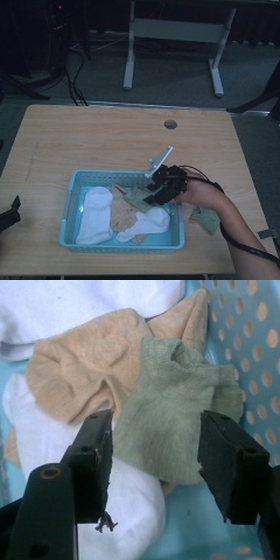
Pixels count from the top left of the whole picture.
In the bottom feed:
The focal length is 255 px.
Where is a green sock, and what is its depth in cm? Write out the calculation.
Pixel: (171, 429)
Edge pixels: (145, 472), (202, 357)
Span in pixels = √((202 - 145)² + (472 - 357)²) = 128 px
Physical span ≈ 7.8 cm
Distance from the camera = focal length · physical span / span in pixels = 255 · 7.8 / 128 = 15.5 cm
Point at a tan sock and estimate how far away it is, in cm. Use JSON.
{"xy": [80, 377], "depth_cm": 17.1}
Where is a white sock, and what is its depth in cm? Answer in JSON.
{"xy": [130, 500], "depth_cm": 15.6}
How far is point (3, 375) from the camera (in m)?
0.200
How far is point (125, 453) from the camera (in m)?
0.151
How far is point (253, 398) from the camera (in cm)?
15.1
